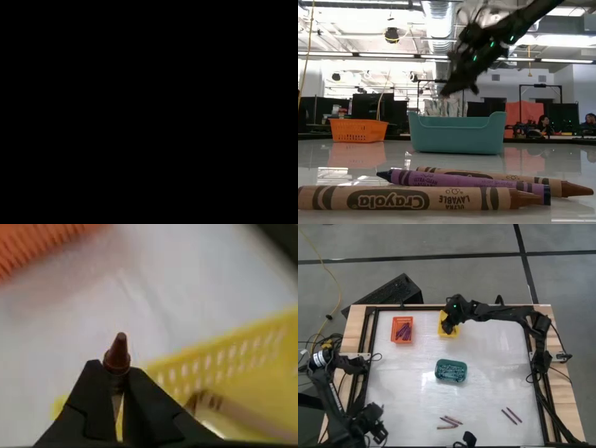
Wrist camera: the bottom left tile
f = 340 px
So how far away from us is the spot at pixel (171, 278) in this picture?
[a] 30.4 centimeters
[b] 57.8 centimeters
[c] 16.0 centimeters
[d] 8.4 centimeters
a
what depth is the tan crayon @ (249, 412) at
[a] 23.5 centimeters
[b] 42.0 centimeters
a
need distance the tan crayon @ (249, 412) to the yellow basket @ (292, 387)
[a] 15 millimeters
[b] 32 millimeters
b
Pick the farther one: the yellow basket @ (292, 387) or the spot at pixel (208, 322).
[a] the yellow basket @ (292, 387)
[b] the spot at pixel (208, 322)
b
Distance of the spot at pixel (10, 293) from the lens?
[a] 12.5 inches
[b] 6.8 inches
a
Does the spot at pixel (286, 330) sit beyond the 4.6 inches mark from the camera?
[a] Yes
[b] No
a
